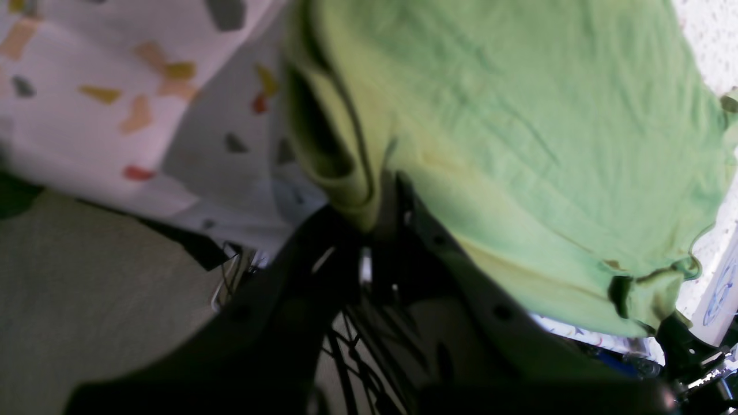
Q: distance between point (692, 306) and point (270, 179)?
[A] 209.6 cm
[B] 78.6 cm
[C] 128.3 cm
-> [B]
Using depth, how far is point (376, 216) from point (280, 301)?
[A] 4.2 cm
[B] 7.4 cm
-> [A]
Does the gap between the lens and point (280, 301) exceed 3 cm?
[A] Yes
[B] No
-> [A]
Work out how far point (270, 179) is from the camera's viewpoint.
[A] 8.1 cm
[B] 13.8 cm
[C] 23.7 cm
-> [B]
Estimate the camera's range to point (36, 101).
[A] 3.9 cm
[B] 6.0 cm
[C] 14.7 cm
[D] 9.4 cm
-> [D]
